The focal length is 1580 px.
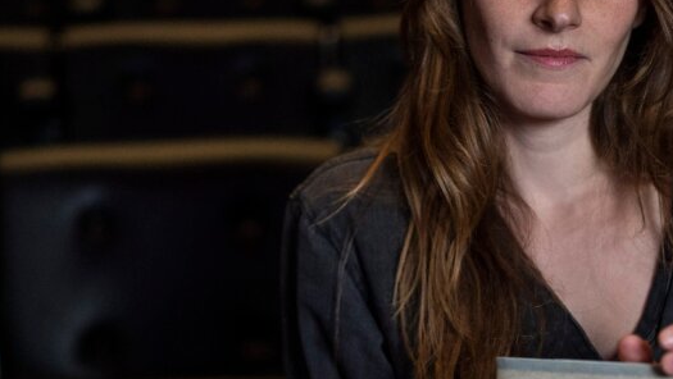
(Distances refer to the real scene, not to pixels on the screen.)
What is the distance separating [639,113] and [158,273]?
63cm

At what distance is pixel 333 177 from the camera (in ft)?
3.30

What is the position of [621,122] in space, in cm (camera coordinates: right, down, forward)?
(18, -4, 100)

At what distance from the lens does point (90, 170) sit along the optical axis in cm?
148

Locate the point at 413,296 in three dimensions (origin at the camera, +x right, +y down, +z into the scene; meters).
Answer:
(0.05, 0.06, 0.95)

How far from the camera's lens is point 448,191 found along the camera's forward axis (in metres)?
0.96

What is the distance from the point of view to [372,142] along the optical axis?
1.03m

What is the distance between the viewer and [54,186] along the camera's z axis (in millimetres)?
1468

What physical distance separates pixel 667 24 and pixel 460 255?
0.18 meters

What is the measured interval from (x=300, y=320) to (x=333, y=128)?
1154 mm

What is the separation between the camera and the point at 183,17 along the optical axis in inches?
112

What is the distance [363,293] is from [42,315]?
1.90 ft

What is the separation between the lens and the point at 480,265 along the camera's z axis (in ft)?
3.10

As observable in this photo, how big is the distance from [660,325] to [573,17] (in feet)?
0.62

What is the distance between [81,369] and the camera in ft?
4.92

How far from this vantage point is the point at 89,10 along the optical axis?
283 cm

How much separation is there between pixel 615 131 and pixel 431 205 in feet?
0.43

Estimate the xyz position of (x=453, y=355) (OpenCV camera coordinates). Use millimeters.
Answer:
(68, 97, 919)
